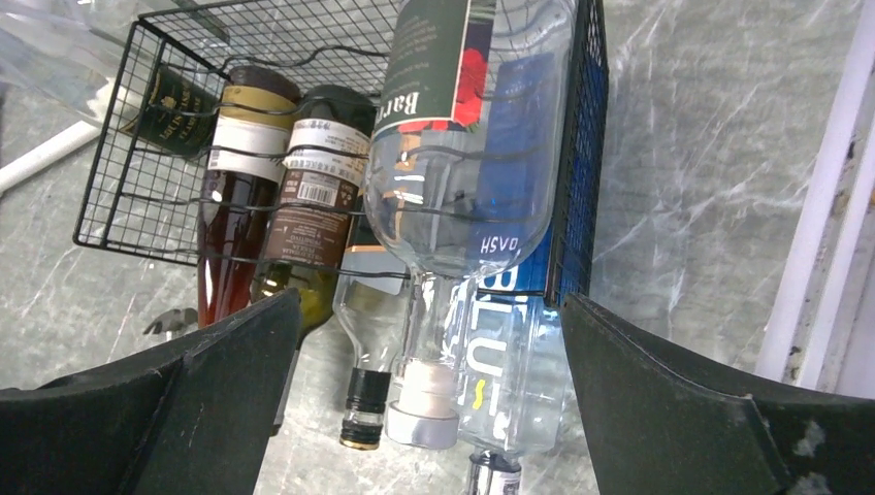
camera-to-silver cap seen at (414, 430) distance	19 cm
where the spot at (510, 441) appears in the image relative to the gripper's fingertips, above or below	below
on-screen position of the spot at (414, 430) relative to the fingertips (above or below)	below
